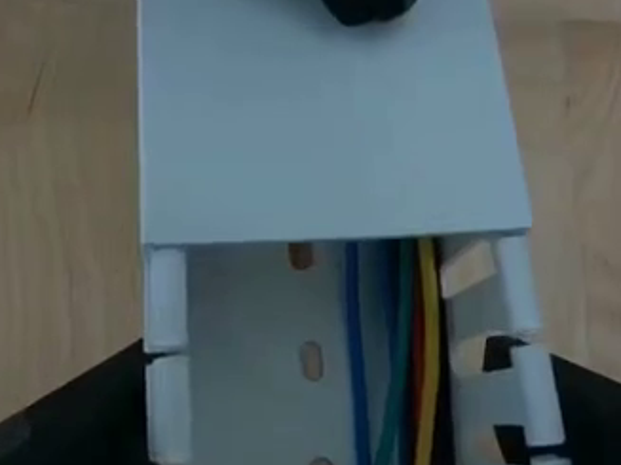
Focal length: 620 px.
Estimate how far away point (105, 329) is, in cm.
12.4
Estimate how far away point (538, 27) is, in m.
0.154
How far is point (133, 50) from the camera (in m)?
0.141
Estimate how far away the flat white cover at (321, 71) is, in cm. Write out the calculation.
True span ≈ 5.4 cm
Edges: (139, 76), (500, 67)
Apparent span = √((500 − 139)² + (76 − 67)²) = 361 px
Depth = focal length × true span ÷ apparent span = 620 × 5.4 ÷ 361 = 9.3 cm
